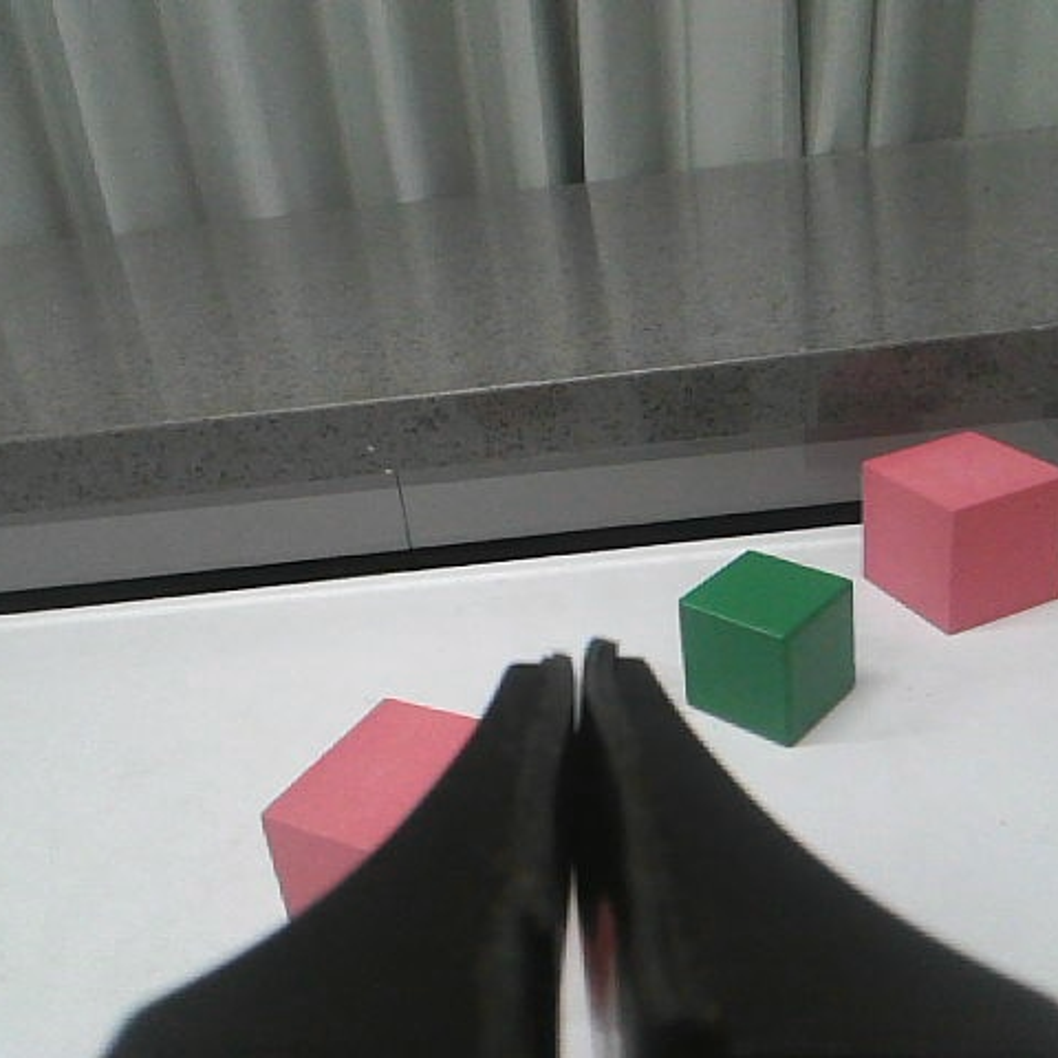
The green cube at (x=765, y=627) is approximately 2.5 inches in width.
